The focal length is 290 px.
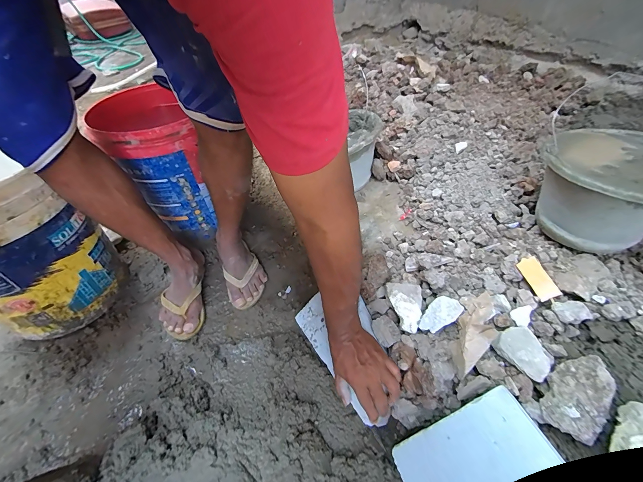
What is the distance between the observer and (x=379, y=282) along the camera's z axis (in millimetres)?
585

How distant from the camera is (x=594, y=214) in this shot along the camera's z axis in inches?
18.34

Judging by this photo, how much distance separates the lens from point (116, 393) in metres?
0.595

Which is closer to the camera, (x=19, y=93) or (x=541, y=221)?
(x=19, y=93)

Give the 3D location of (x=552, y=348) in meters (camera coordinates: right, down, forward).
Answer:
(0.364, 0.169, 0.450)

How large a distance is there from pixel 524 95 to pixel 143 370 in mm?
1475

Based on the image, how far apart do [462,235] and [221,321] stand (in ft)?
1.920

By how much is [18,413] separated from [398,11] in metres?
2.274

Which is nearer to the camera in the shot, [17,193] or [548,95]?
[17,193]

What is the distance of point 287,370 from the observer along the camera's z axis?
554 millimetres

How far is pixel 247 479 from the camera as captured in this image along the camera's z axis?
41.6cm

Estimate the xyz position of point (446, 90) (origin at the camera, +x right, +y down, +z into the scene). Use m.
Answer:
(0.439, -0.532, 1.004)

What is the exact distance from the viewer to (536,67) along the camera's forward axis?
3.865ft

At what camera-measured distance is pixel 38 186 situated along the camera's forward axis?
1.686 feet

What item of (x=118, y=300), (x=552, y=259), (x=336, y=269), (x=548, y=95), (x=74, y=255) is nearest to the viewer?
(x=336, y=269)

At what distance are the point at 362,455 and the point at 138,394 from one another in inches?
18.31

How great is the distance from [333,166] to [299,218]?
8.8 cm

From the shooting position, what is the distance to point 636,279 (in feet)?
1.637

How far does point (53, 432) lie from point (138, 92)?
30.50 inches

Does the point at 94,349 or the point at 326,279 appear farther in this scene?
the point at 94,349

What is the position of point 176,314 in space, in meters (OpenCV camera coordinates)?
(-0.344, 0.174, 0.678)

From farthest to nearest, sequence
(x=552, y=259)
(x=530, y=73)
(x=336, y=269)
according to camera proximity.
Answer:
(x=530, y=73)
(x=552, y=259)
(x=336, y=269)

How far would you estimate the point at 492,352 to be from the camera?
48.4 cm
